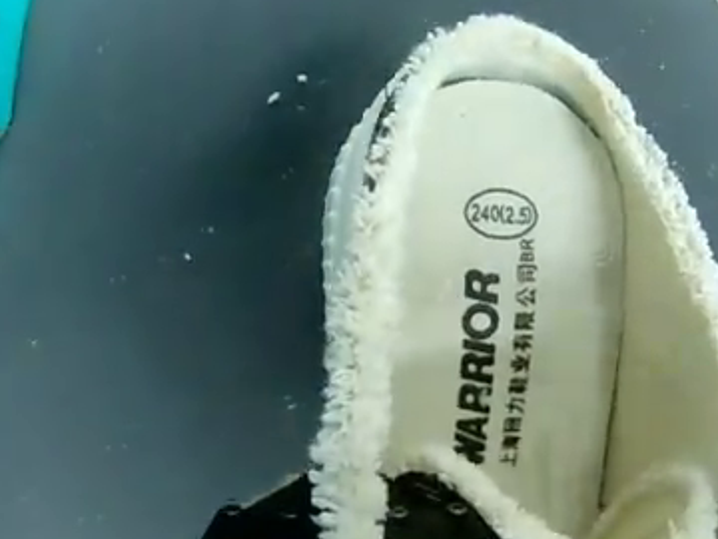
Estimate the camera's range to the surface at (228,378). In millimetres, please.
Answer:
That's 127 millimetres.
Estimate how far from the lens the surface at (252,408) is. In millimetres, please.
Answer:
Roughly 126 millimetres from the viewpoint.
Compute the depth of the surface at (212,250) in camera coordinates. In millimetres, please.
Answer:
Roughly 130 millimetres.
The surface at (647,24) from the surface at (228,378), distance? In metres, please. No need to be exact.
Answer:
0.24 metres
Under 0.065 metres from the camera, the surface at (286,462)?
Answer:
No
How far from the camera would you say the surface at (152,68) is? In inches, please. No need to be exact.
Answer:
It's about 5 inches away.
